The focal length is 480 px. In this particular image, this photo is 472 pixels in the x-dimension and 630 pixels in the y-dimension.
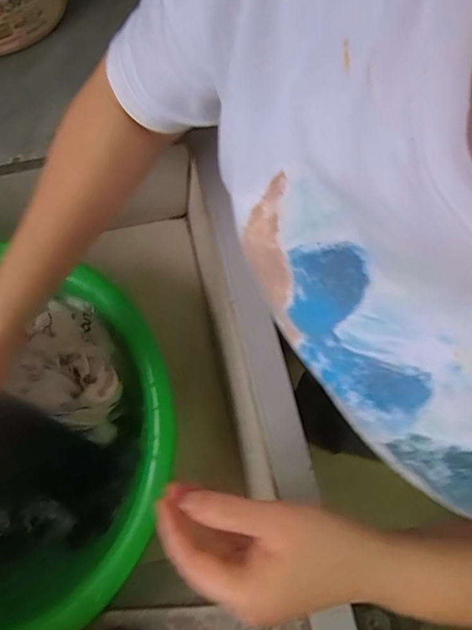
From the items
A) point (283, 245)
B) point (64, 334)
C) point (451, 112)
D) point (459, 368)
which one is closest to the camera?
point (451, 112)

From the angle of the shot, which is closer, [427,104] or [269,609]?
[427,104]

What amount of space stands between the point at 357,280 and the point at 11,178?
37.3cm

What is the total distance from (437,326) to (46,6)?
0.45m

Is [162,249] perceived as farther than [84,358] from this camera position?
Yes

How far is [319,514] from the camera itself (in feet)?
1.00

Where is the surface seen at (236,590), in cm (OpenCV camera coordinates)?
(-0.3, 15.0, 29.3)

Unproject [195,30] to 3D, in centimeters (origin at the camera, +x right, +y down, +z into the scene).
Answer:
(-2.2, -15.2, 23.6)

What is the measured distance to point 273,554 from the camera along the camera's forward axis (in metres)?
0.30

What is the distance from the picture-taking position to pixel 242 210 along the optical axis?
29.2 centimetres

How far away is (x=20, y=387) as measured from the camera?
389mm

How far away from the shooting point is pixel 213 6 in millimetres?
214

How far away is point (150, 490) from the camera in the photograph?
46.2 centimetres

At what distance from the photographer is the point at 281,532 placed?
0.30 metres

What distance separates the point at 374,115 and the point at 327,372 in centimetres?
16.1

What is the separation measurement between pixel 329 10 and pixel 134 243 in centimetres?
50.6

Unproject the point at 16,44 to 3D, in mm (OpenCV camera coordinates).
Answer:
(-221, -274, 431)

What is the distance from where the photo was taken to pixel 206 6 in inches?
8.53

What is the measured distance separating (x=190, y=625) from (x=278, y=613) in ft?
0.53

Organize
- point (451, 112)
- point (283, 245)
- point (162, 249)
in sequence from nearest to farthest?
1. point (451, 112)
2. point (283, 245)
3. point (162, 249)

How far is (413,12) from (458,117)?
0.134ft

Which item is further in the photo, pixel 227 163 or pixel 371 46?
pixel 227 163

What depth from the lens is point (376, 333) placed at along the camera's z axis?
0.853 ft
